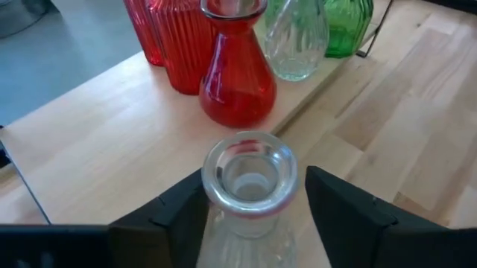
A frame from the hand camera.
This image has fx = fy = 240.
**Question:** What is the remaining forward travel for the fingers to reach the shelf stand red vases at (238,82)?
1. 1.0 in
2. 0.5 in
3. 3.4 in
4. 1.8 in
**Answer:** 3.

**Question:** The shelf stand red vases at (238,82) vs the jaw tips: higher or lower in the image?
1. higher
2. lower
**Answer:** 1.

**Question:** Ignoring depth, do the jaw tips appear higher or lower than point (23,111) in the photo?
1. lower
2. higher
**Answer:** 1.

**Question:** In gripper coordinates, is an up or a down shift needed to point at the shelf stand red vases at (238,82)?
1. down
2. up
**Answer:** 2.

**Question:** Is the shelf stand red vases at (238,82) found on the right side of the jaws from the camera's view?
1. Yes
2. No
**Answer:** 2.

